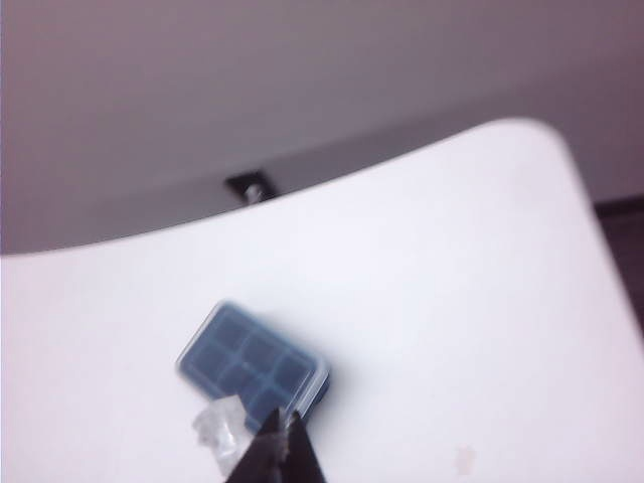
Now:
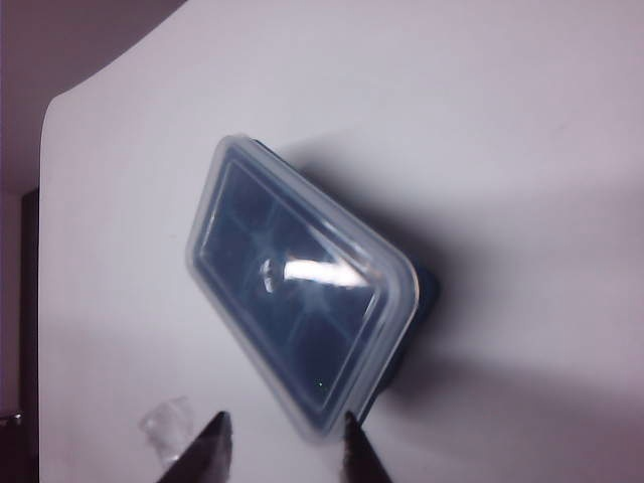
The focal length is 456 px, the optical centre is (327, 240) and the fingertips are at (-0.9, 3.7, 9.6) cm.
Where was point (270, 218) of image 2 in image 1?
[244, 342]
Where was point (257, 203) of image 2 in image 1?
[233, 336]
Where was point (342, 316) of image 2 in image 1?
[286, 387]
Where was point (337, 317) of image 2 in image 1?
[283, 388]
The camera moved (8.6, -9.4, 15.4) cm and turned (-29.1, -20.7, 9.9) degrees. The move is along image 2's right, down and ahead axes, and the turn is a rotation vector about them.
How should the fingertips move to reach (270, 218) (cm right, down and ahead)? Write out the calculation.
Match in image 1: (244, 342)
Lens distortion: small
With the camera's turn undone = (244, 342) rotated by (29.1, 20.7, -9.9) degrees = (412, 102)
Parallax in x = 412 - 270 = 142 px
Pixels from centre = 412 - 327 = 85 px
Depth = (focal length * move right - pixels from centre * move ahead) / parallax = (456 * 8.6 - 85 * 15.4) / 142 = (3921.6 - 1309) / 142 = 2612.6 / 142 = 18.4 cm
Right of the camera = (x - centre x) * depth / focal length = (270 - 327) * 18.4 / 456 = -2.3 cm
Down from the camera = (y - centre y) * depth / focal length = (218 - 240) * 18.4 / 456 = -0.9 cm
From the fingertips = (right, down, depth) - fingertips = (-2.3, -0.9, 18.4) - (-0.9, 3.7, 9.6) = (-1.4, -4.6, 8.8) cm
Would the fingertips close on that exact spot? no
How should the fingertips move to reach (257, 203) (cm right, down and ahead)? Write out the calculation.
Match in image 1: (233, 336)
Lens distortion: small
With the camera's turn undone = (233, 336) rotated by (29.1, 20.7, -9.9) degrees = (400, 98)
Parallax in x = 400 - 257 = 143 px
Pixels from centre = 400 - 327 = 73 px
Depth = (focal length * move right - pixels from centre * move ahead) / parallax = (456 * 8.6 - 73 * 15.4) / 143 = (3921.6 - 1124.2) / 143 = 2797.4 / 143 = 19.6 cm
Right of the camera = (x - centre x) * depth / focal length = (257 - 327) * 19.6 / 456 = -3.0 cm
Down from the camera = (y - centre y) * depth / focal length = (203 - 240) * 19.6 / 456 = -1.6 cm
From the fingertips = (right, down, depth) - fingertips = (-3.0, -1.6, 19.6) - (-0.9, 3.7, 9.6) = (-2.1, -5.3, 10.0) cm
Would the fingertips close on that exact spot? no
